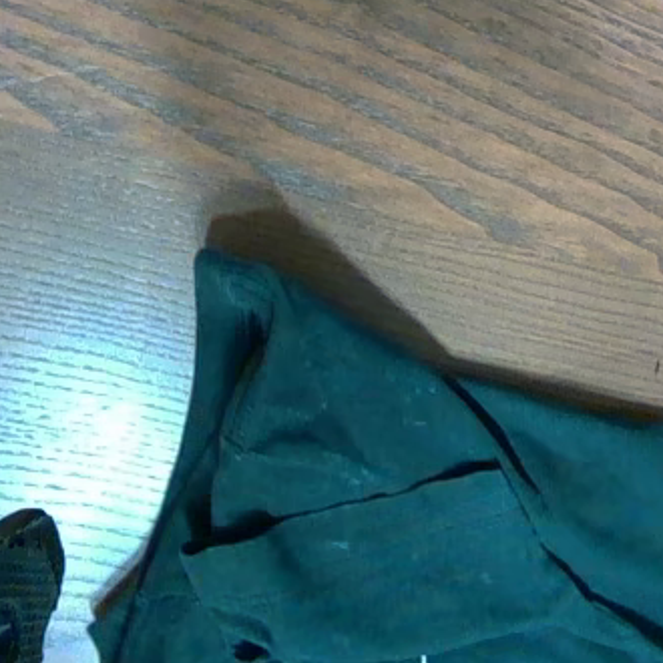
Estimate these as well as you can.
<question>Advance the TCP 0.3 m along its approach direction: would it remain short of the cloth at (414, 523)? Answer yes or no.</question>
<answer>no</answer>
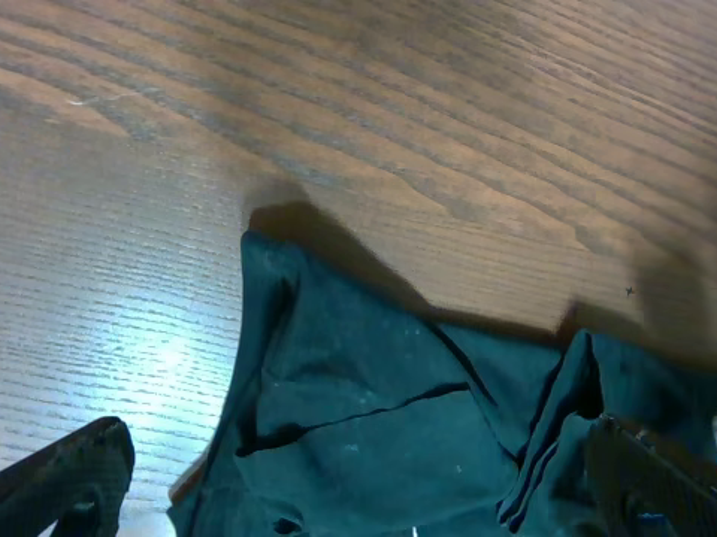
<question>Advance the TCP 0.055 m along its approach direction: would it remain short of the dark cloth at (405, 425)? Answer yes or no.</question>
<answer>yes</answer>
